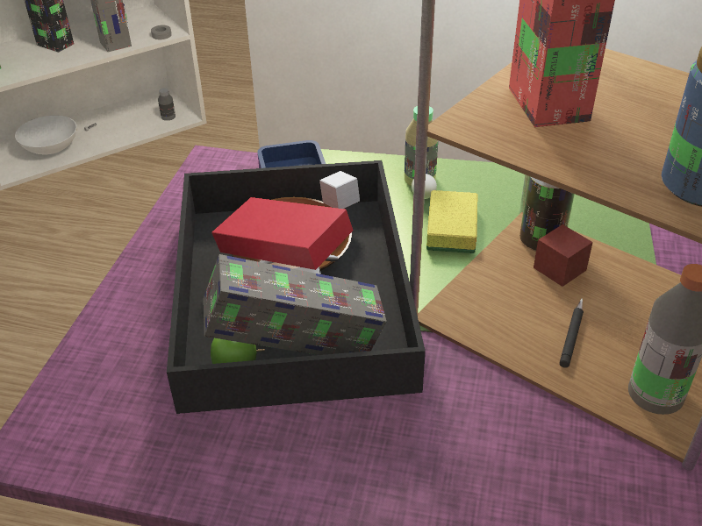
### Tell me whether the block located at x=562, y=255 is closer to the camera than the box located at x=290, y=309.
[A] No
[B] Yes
[A] No

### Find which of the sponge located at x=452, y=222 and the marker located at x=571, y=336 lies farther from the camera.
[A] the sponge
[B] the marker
[A] the sponge

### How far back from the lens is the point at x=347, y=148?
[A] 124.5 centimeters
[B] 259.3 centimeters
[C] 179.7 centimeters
[C] 179.7 centimeters

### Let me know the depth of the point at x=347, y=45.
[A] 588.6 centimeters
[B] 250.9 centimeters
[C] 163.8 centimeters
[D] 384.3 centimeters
[C] 163.8 centimeters

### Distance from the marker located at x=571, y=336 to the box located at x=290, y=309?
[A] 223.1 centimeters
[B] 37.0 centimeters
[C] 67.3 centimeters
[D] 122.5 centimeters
[B] 37.0 centimeters

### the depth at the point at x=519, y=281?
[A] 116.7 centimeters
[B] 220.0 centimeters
[A] 116.7 centimeters

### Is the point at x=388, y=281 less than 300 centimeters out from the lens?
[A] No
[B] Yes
[B] Yes

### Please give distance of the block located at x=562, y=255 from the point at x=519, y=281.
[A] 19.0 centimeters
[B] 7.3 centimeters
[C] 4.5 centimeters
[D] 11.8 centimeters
[B] 7.3 centimeters

